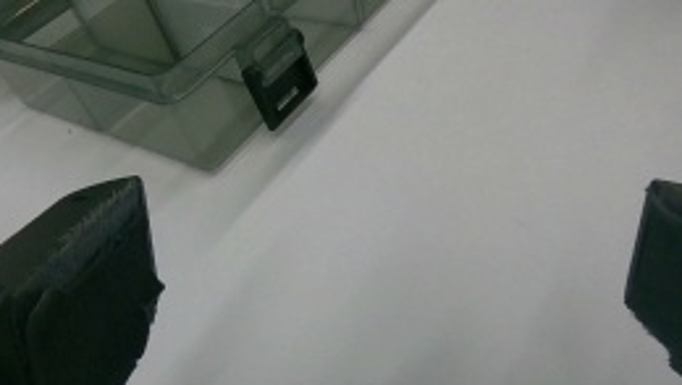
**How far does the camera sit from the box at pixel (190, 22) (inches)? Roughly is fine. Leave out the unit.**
9

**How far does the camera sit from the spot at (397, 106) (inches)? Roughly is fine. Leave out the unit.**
8

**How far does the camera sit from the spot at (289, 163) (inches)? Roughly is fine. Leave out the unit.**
8

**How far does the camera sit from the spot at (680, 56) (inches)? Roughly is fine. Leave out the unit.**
8

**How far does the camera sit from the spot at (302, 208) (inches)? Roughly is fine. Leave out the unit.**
7

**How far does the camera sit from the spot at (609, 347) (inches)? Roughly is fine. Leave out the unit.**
5

